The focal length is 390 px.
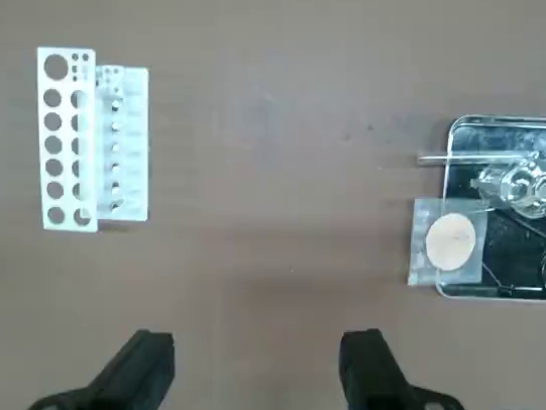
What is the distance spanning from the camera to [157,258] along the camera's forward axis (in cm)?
59.8

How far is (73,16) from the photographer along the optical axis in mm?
561

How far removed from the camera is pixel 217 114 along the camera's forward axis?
1.859 feet

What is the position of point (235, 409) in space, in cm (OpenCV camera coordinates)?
(-6.0, 33.2, 62.3)

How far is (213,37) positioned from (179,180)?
0.680 ft

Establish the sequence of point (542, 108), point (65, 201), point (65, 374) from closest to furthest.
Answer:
point (65, 201)
point (542, 108)
point (65, 374)

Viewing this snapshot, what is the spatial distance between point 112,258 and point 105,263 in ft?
0.046

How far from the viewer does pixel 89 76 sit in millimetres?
476

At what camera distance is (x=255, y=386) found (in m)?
0.616

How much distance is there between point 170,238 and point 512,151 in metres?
0.517

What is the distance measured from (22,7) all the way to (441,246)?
0.681m

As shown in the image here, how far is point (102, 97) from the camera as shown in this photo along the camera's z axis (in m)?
0.559

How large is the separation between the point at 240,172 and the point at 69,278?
1.039ft

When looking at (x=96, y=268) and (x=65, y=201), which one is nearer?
(x=65, y=201)

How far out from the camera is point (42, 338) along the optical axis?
626mm

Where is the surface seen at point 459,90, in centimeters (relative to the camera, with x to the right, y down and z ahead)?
(26.3, -16.1, 54.3)

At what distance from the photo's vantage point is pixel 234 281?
596 mm

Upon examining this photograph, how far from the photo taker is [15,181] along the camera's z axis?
595 mm

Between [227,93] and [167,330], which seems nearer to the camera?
[227,93]

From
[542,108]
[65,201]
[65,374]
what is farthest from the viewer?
[65,374]

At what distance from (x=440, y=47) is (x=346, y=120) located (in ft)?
0.531

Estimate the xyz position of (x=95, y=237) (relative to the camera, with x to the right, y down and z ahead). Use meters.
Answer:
(-0.270, 0.050, 0.600)

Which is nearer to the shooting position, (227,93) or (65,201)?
(65,201)
